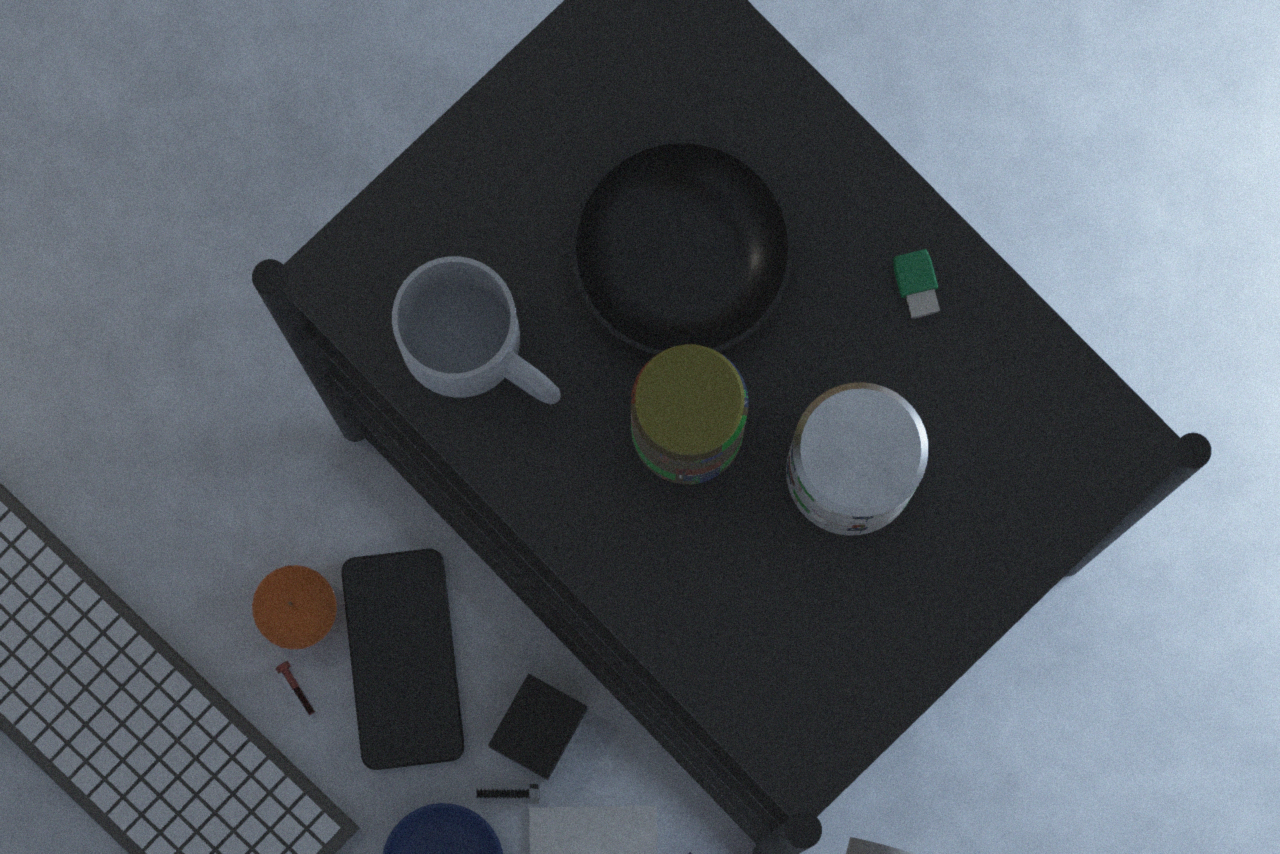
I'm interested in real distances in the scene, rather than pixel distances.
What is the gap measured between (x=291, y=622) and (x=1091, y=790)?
23.68 inches

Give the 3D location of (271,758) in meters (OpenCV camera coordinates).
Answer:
(-0.271, 0.244, 2.944)

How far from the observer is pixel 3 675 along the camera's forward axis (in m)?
2.949

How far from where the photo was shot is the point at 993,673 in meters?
2.965

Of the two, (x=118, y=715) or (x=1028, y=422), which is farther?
(x=118, y=715)

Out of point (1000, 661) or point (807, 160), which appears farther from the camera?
point (1000, 661)

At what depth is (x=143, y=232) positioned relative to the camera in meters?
3.008

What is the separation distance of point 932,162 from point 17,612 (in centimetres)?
76.0

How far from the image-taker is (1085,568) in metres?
2.975

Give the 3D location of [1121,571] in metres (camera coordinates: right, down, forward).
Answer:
(0.358, 0.107, 2.975)

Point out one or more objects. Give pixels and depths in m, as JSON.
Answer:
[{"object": "phone", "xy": [402, 659], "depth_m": 2.959}, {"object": "plug", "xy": [917, 282], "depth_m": 2.293}]

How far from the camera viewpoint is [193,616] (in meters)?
2.971

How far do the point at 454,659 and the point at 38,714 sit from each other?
30.8 centimetres

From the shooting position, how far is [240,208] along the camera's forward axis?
3.010m

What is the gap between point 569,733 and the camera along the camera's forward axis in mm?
2923

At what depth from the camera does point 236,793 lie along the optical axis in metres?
2.937

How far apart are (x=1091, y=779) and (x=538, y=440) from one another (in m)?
0.809
